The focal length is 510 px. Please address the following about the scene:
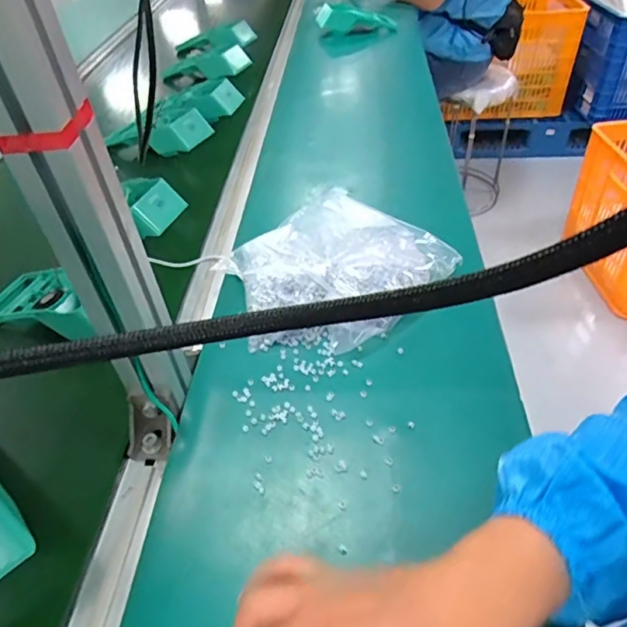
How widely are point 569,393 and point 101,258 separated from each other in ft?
3.937

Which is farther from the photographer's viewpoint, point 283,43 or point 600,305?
point 600,305

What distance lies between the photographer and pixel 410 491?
39.0cm

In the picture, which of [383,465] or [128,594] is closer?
[128,594]

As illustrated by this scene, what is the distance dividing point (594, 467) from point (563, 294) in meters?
1.433

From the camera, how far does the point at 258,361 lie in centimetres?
50.0

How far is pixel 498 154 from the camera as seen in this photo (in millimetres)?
2232

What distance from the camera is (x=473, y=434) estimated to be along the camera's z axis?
1.377 feet

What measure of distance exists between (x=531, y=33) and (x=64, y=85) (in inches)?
89.15

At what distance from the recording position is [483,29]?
1.567 meters

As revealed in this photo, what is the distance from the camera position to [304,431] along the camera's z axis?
435 millimetres

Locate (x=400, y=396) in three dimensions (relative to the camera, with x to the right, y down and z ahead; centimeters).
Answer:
(7.9, 7.4, 45.6)

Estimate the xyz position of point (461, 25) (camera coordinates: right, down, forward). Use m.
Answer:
(0.447, -0.868, 1.550)

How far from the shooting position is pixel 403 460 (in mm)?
411

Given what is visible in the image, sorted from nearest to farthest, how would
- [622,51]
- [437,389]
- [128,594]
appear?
[128,594] → [437,389] → [622,51]

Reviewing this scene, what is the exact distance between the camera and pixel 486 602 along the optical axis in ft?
0.795

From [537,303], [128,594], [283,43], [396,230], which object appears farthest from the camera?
[537,303]

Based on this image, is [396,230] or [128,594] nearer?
[128,594]

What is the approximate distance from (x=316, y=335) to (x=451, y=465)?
18.5 centimetres

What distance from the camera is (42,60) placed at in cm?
26.5

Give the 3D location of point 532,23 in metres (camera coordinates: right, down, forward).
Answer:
(0.863, -1.139, 2.008)

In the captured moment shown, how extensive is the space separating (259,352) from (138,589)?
22.5 cm

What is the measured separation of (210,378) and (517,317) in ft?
3.855
